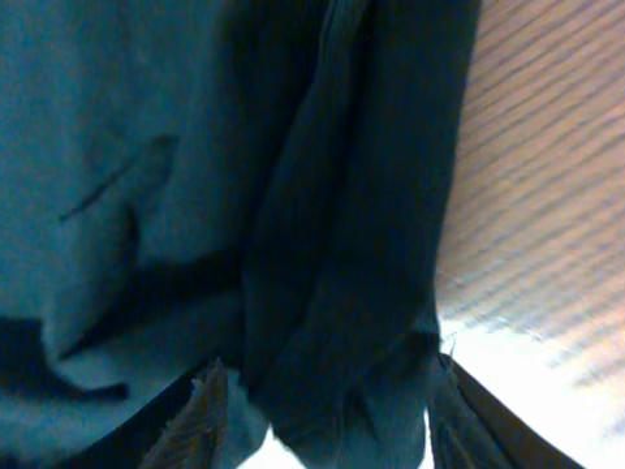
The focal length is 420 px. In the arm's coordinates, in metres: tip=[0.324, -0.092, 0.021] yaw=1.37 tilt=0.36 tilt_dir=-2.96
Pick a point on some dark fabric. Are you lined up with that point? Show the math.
Dark fabric: at (185, 154)
Spot straight below the gripper: (336, 358)
Offset right in the picture ≈ -0.047 m
Offset up in the picture ≈ 0.055 m
Picture right, in the arm's axes = (cos(yaw), sin(yaw)) = (cos(1.37), sin(1.37)) = (0.199, 0.980)
Picture up, in the arm's axes = (-sin(yaw), cos(yaw)) = (-0.980, 0.199)
Move = offset right × picture right + offset up × picture up = -0.047 × (0.199, 0.980) + 0.055 × (-0.980, 0.199) = (-0.063, -0.035) m
New position = tip + move = (0.324, -0.092) + (-0.063, -0.035) = (0.261, -0.127) m
Length of the move = √((-0.063)² + (-0.035)²) = 0.072 m
Lined up (within 0.02 m)? 0.072 ≥ 0.02, so no
